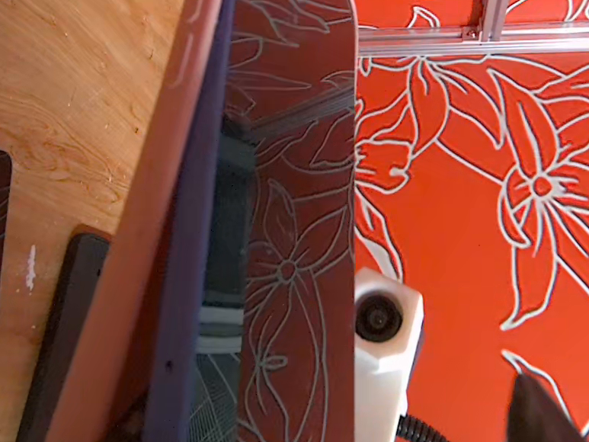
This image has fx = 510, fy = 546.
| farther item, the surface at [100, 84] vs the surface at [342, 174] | The surface at [100, 84] |
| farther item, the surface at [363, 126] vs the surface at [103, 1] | The surface at [363, 126] |
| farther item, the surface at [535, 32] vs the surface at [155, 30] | The surface at [535, 32] |
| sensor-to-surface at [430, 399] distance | 73.7 centimeters |
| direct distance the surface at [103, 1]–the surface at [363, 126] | 49.7 centimeters |
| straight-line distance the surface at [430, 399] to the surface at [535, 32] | 55.1 centimeters |
